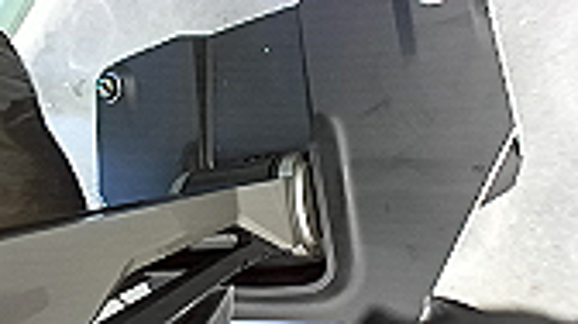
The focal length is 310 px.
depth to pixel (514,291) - 595 mm
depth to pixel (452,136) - 362 mm
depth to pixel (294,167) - 357 mm
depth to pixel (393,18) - 395 mm
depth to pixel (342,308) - 380 mm
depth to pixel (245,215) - 282 mm
